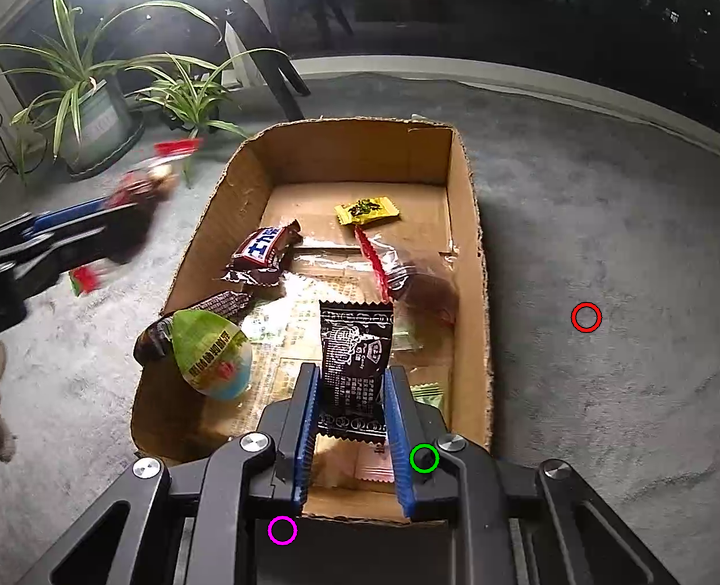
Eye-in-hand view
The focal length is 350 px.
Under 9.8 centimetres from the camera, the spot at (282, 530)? no
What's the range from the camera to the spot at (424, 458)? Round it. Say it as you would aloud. seven centimetres
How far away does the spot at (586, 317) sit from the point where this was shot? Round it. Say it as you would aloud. twenty-two centimetres
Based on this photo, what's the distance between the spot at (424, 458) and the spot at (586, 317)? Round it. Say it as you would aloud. twenty-two centimetres
